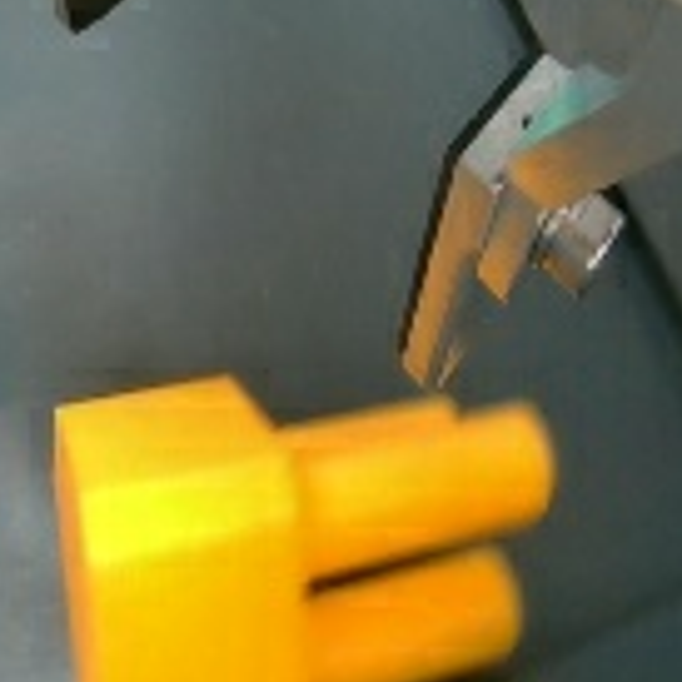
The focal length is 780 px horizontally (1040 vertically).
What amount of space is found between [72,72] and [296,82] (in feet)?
0.246

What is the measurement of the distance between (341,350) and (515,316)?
0.181ft

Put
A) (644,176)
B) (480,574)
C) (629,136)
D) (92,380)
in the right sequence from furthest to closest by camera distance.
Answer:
1. (644,176)
2. (92,380)
3. (480,574)
4. (629,136)

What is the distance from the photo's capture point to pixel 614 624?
214 millimetres

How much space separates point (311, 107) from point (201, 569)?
0.151 metres

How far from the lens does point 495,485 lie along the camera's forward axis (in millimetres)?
170

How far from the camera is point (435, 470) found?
0.166 metres

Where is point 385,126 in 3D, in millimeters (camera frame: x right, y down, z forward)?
(14, -54, 262)

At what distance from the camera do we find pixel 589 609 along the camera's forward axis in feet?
0.703

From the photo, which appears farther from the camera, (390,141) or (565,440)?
(390,141)

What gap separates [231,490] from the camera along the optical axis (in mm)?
141

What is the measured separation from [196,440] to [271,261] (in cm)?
8.8

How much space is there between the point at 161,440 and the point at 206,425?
1.1 cm

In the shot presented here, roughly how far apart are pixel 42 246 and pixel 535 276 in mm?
150

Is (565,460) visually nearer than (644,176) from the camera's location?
Yes

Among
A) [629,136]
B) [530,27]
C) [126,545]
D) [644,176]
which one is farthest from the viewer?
[530,27]

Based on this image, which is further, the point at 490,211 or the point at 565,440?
the point at 565,440

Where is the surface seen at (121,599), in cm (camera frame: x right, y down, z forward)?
(-3.8, 3.4, 13.1)

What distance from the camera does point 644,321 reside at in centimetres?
25.4

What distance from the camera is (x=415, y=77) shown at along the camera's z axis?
27.3 centimetres

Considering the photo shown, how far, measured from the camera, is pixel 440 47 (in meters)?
0.281

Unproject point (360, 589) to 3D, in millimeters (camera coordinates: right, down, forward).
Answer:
(4, 40, 173)

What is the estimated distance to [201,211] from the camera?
0.234 m
